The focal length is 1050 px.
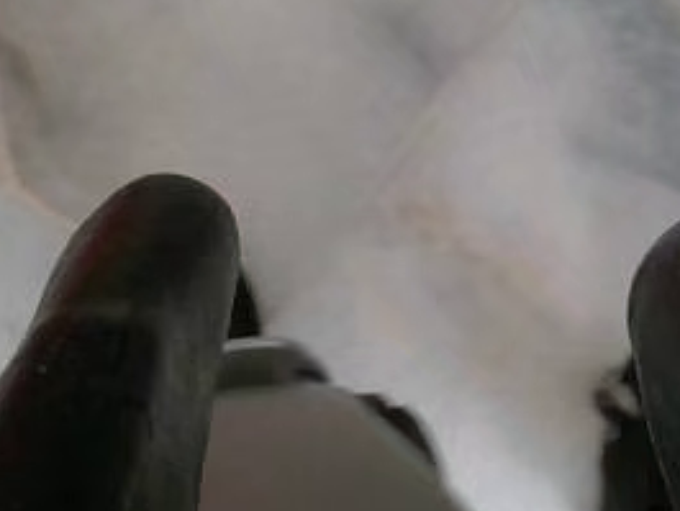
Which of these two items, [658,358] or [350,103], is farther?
[350,103]

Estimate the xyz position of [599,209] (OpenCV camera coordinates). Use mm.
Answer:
(163, -29, 658)

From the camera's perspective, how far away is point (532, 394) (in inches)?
25.93

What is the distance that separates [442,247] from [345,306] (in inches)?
2.76

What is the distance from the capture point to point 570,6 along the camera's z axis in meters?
0.65

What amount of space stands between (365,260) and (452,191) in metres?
0.07

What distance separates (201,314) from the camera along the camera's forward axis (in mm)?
87

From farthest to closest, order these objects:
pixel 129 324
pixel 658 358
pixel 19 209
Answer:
pixel 19 209 → pixel 658 358 → pixel 129 324

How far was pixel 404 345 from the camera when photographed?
64.8 centimetres

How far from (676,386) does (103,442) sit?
2.10 inches

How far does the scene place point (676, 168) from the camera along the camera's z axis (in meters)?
0.66

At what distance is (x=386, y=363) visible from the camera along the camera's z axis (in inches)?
25.48

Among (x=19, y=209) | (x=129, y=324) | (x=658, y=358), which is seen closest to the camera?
(x=129, y=324)

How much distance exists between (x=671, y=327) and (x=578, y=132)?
1.904 feet

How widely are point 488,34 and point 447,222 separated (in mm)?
119

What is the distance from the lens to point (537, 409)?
659 mm

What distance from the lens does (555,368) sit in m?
0.66

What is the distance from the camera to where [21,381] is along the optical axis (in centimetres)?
6.8

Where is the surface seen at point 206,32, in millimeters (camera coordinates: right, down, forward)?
(-80, -133, 626)

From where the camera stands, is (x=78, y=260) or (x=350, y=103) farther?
(x=350, y=103)

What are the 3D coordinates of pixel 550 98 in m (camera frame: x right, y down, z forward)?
(0.132, -0.098, 0.652)

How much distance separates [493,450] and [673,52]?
27.6cm

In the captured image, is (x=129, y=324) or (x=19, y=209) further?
(x=19, y=209)
